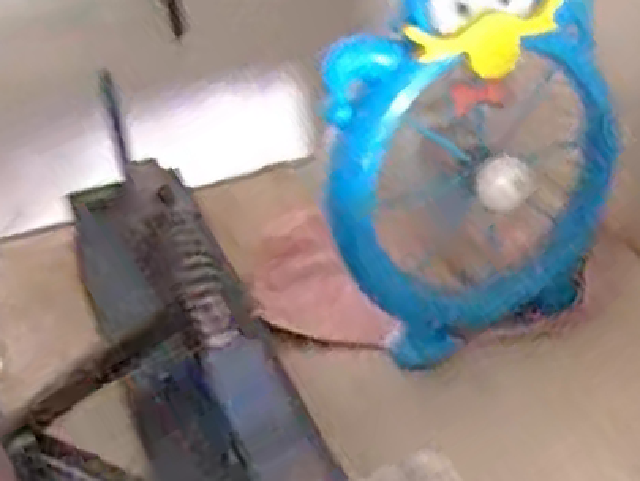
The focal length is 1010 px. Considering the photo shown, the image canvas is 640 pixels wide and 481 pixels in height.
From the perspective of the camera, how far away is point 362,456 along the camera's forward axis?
74.9 centimetres

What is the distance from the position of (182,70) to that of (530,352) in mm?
886

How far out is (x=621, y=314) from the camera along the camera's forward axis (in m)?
0.734

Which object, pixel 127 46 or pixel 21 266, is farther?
pixel 127 46

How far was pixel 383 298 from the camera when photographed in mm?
749

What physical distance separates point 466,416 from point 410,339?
0.070m

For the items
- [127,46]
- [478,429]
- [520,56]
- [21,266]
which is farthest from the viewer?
[127,46]

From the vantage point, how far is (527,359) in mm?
753

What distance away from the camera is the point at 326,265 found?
0.864m

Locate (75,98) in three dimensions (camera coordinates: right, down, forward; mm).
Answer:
(-336, -199, 1455)

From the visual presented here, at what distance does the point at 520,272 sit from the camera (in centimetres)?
76.5

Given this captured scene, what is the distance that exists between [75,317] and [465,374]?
0.318 metres

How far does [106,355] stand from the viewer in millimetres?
685

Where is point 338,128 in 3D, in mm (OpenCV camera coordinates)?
(13, -74, 677)

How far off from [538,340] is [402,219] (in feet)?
0.468

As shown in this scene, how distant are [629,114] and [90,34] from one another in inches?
34.54

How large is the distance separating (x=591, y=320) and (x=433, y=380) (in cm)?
12.7

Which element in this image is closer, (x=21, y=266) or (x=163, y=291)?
(x=163, y=291)

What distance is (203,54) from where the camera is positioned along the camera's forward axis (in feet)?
4.911

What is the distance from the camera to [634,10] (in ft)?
2.373

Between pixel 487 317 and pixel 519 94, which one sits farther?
pixel 487 317

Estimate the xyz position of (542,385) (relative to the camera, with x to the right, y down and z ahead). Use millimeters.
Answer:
(163, 106, 740)

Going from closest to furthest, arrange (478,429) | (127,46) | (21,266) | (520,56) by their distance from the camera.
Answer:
(520,56)
(478,429)
(21,266)
(127,46)
